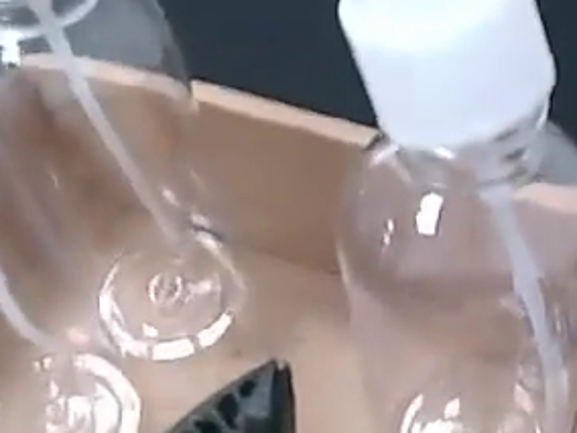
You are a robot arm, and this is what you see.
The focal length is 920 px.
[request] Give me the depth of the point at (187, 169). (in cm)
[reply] 22.5 cm
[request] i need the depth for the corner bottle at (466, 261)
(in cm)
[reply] 13.7 cm
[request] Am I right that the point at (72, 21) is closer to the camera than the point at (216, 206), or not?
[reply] Yep
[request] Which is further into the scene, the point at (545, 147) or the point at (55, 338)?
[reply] The point at (55, 338)
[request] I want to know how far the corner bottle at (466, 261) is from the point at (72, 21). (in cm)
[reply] 8.4 cm
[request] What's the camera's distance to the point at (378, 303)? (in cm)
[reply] 15.0 cm
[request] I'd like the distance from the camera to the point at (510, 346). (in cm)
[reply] 15.1 cm
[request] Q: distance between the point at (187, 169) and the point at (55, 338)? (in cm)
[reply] 5.4 cm
